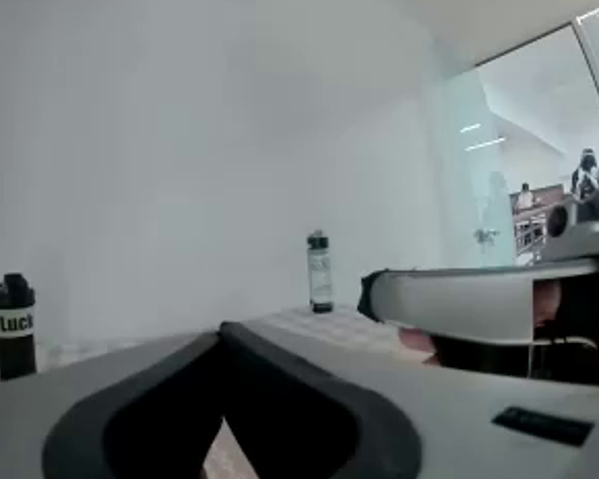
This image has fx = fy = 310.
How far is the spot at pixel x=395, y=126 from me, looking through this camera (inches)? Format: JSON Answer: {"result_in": 62.9}
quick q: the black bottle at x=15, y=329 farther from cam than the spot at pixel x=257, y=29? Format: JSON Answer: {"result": false}
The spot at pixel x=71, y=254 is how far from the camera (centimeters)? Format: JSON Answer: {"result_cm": 66.8}
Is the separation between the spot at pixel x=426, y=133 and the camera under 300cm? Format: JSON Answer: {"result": true}
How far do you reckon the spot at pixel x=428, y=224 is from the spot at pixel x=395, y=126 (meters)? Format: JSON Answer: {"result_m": 0.552}
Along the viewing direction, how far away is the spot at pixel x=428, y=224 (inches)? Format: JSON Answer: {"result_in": 67.6}
